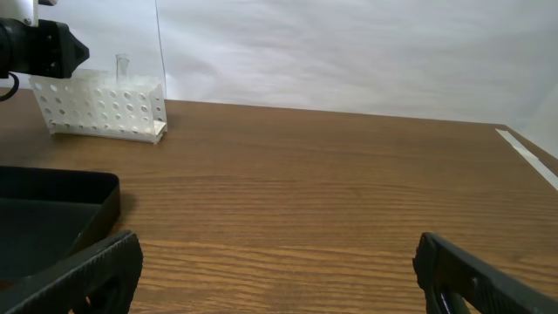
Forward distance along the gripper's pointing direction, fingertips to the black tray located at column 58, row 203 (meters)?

0.192 m ahead.

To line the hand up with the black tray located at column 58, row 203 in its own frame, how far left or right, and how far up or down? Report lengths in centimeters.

The gripper should go 26.3 cm to the left and 13.0 cm down.

